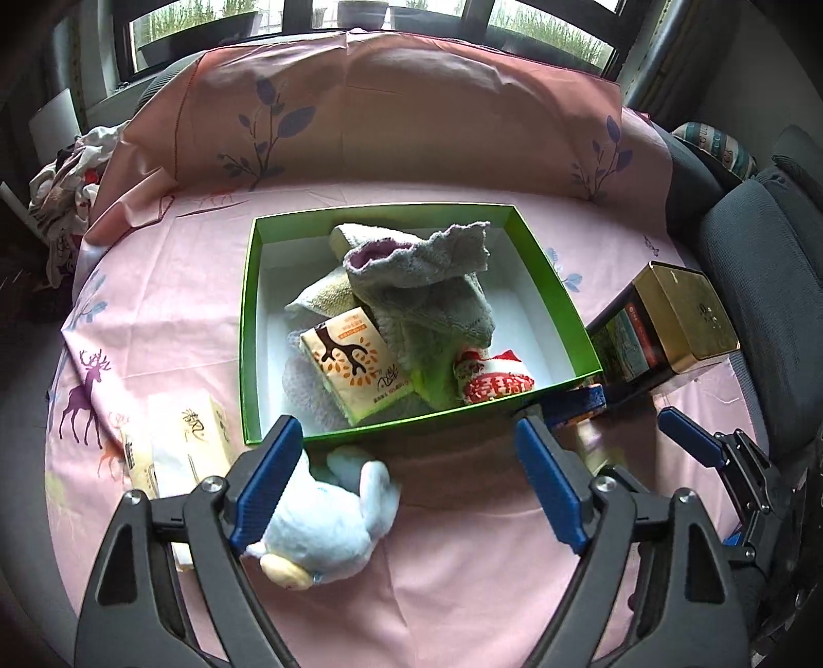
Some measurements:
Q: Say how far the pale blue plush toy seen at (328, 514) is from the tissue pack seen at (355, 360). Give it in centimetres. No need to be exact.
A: 10cm
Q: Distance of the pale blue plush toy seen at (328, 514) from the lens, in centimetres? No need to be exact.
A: 13cm
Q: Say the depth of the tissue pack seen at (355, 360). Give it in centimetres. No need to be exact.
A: 21cm
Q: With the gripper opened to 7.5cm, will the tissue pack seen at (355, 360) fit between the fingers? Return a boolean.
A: true
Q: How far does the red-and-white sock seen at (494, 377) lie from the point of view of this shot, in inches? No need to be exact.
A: 9in
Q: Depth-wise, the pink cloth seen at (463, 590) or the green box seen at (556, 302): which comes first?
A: the pink cloth
